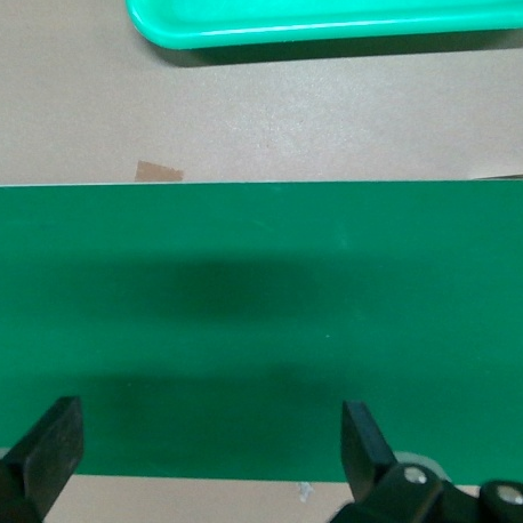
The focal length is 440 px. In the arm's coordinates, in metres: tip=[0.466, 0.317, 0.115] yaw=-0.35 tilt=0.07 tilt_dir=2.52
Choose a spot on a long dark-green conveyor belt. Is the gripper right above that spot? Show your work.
Long dark-green conveyor belt: pixel (212, 316)
Going straight down, the gripper lands at: (229, 364)
Error right in the image ≈ -0.007 m
Error up in the image ≈ 0.024 m
Image right, in the arm's axes = (cos(yaw), sin(yaw)) = (cos(-0.35), sin(-0.35)) = (0.939, -0.343)
Image up, in the arm's axes = (-sin(yaw), cos(yaw)) = (0.343, 0.939)
Move = error right · image right + error up · image up = -0.007 · (0.939, -0.343) + 0.024 · (0.343, 0.939) = (0.002, 0.025) m
Target = tip + move = (0.466, 0.317) + (0.002, 0.025) = (0.468, 0.342) m
Distance to move = √(0.002² + 0.025²) = 0.025 m
Lined up (within 0.02 m)? 0.025 ≥ 0.02, so no
